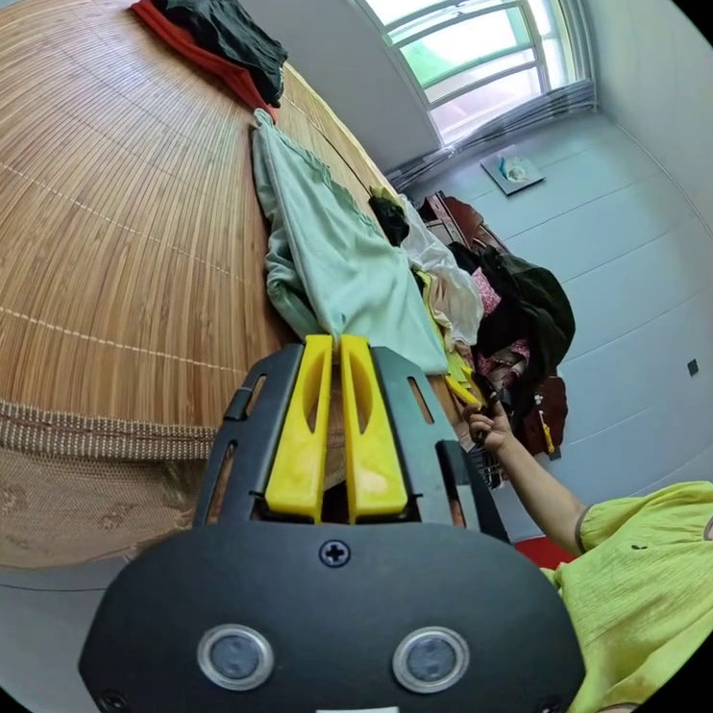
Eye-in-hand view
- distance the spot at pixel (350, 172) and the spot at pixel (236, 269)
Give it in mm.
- The vector from the spot at pixel (350, 172) to the spot at pixel (236, 269) has a length of 648 mm.
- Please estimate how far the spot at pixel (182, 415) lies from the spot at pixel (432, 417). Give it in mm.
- The distance from the spot at pixel (182, 415) to the spot at pixel (432, 417) is 99 mm.
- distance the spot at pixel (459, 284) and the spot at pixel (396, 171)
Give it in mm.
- Taking depth into account, the spot at pixel (459, 284) and the spot at pixel (396, 171) are 1990 mm apart.
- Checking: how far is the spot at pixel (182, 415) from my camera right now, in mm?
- The range from the camera to the spot at pixel (182, 415) is 98 mm.
